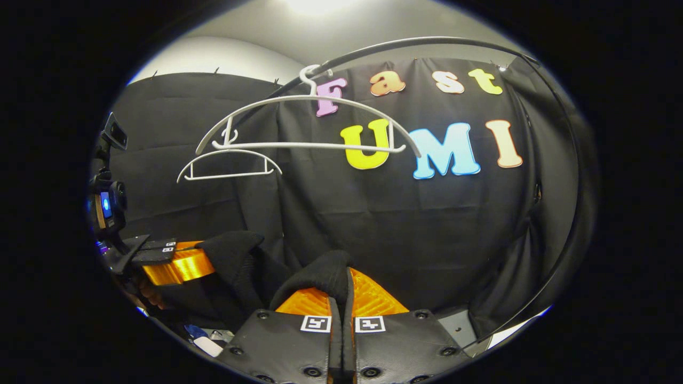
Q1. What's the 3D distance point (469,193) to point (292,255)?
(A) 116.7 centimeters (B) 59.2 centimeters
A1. (A) 116.7 centimeters

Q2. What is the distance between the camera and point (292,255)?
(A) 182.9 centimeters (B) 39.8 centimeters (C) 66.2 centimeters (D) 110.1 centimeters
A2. (D) 110.1 centimeters

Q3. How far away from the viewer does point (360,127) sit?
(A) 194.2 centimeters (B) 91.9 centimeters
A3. (B) 91.9 centimeters

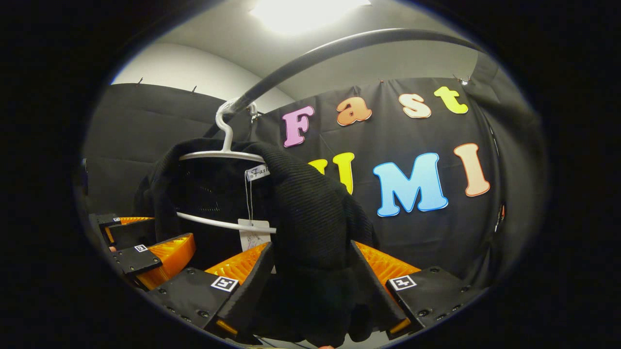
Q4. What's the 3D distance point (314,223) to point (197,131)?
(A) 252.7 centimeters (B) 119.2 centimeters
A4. (B) 119.2 centimeters

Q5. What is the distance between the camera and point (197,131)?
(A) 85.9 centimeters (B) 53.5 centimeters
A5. (A) 85.9 centimeters

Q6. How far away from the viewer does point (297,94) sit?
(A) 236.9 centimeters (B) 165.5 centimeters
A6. (A) 236.9 centimeters

